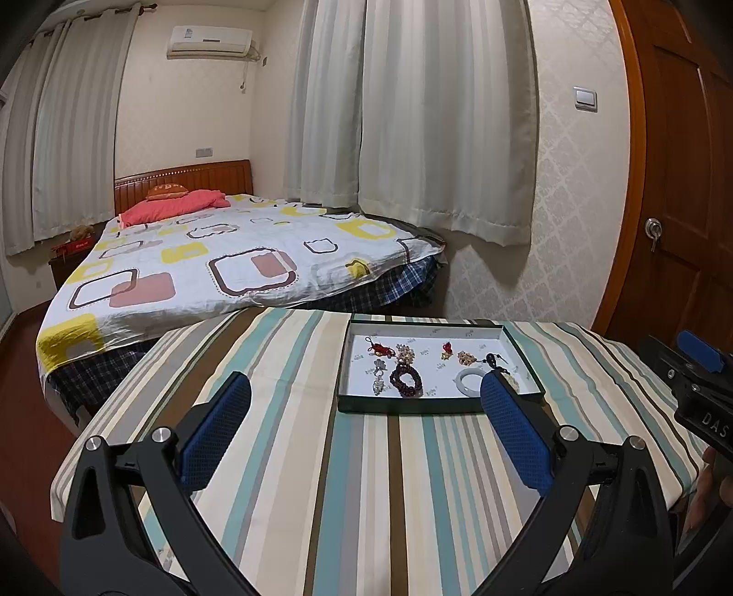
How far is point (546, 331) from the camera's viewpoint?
0.636 m

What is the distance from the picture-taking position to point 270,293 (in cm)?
74.3

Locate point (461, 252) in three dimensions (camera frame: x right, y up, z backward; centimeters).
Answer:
(40.8, 18.8, -116.2)

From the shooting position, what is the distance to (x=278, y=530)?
0.686 feet

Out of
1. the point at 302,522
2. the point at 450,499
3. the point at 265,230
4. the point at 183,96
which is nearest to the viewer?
the point at 302,522

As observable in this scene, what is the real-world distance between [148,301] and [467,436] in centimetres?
72.1

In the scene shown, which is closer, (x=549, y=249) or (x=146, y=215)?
(x=549, y=249)

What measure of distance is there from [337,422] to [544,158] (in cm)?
104.2

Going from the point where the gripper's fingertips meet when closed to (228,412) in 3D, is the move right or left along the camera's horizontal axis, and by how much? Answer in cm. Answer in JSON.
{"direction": "left", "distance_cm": 4.9}

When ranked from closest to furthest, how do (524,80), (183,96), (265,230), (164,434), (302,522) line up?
1. (164,434)
2. (302,522)
3. (524,80)
4. (265,230)
5. (183,96)

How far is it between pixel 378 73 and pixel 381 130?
307mm

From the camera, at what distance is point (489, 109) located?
761 mm

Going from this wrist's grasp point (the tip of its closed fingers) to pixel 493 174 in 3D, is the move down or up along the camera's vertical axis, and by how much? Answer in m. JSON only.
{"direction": "up", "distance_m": 0.460}

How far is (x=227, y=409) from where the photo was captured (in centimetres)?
8.5

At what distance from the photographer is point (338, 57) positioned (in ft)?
3.743

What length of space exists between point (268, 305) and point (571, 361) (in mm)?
763

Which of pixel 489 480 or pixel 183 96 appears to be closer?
pixel 489 480

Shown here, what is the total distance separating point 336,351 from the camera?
1.715ft

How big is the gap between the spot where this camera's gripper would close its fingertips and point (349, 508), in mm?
232

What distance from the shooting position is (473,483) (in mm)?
273

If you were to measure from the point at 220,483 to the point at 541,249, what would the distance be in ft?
3.694

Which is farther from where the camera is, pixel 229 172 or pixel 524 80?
pixel 229 172

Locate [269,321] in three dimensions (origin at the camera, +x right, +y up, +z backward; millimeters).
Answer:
(-218, -58, -607)

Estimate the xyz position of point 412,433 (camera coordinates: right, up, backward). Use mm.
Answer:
(63, -189, -352)

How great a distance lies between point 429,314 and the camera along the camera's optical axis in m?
1.386

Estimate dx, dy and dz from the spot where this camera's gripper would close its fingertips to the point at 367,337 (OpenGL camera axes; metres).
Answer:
(0.002, -0.048, -0.434)

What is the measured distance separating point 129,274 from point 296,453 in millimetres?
758
